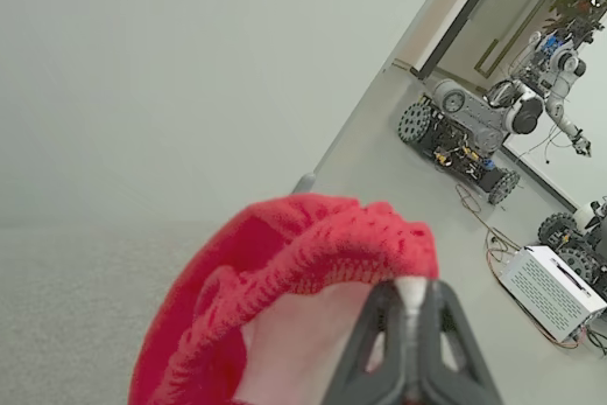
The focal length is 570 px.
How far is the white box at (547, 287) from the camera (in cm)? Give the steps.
True size: about 34.0 cm
Endpoints: (515, 255), (583, 323)
Size in pixels = sqrt((583 - 515)^2 + (323 - 255)^2) = 96 px
Depth = focal length * true size / size in pixels = 570 * 34.0 / 96 = 201.9 cm
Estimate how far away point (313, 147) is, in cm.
113.0
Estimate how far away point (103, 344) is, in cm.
41.0
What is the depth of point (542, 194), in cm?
382.8
